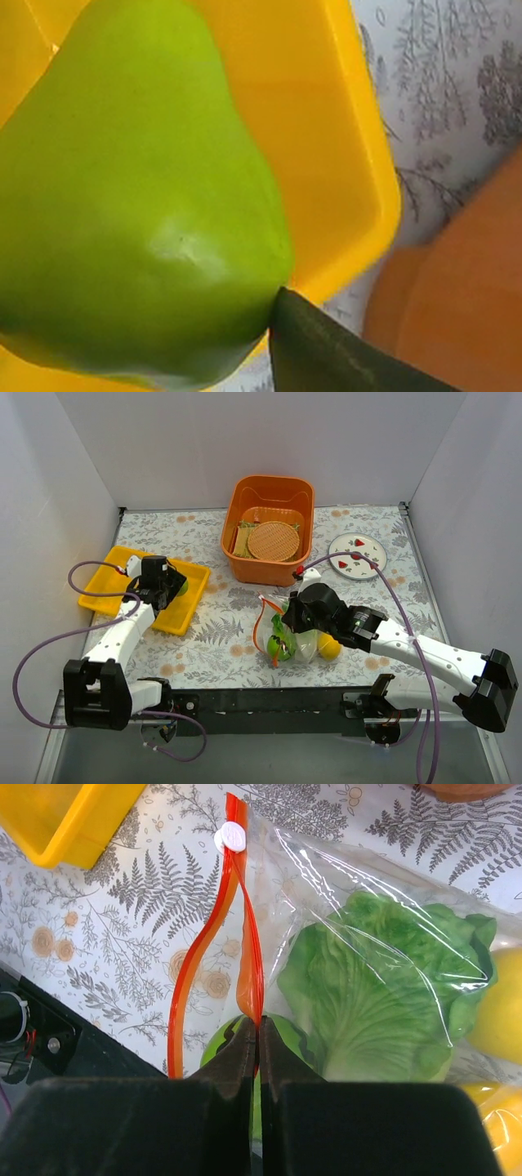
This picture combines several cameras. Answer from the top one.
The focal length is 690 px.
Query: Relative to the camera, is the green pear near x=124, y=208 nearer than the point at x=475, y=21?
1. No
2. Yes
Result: 2.
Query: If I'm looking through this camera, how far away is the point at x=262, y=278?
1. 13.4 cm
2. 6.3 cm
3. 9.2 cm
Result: 1.
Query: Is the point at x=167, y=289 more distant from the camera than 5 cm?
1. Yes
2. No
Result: 1.
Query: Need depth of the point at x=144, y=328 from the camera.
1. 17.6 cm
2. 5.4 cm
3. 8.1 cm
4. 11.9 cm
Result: 4.
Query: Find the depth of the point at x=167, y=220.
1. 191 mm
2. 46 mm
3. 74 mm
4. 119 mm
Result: 4.
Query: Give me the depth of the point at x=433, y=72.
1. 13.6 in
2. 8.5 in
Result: 1.
